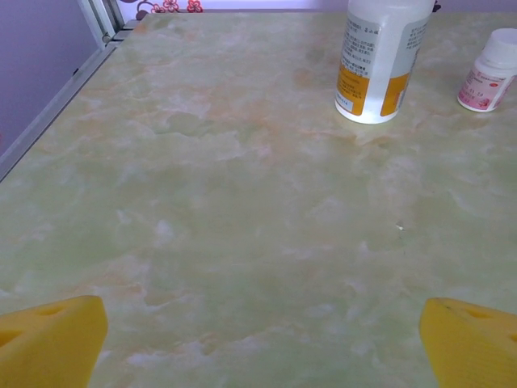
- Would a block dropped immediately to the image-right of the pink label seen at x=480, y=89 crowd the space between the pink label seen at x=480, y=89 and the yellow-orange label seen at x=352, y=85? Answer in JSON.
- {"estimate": "no"}
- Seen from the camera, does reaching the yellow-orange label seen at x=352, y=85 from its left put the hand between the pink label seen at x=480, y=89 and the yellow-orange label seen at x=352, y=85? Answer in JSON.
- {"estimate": "no"}
